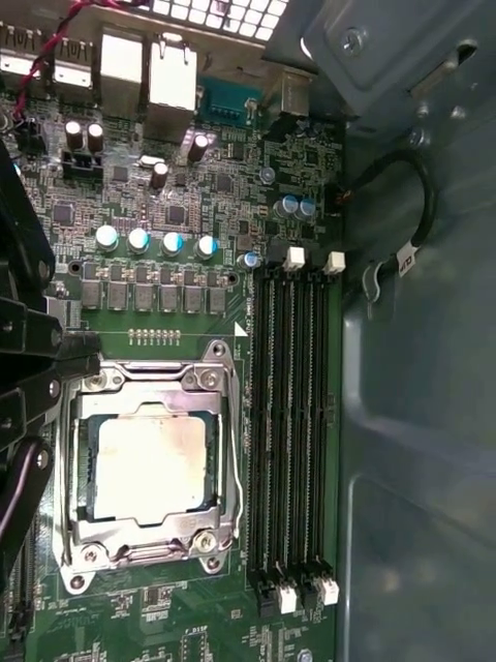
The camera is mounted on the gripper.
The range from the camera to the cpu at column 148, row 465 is 0.166 meters.
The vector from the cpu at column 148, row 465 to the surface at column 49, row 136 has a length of 0.138 meters.
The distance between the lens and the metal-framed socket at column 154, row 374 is 0.170 meters.
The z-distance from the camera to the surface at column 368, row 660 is 0.179 meters.
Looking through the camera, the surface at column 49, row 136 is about 0.163 meters away.
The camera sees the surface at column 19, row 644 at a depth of 0.146 meters.
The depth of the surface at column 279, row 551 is 0.187 meters.
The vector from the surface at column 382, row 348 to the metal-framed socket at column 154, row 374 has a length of 0.099 meters.
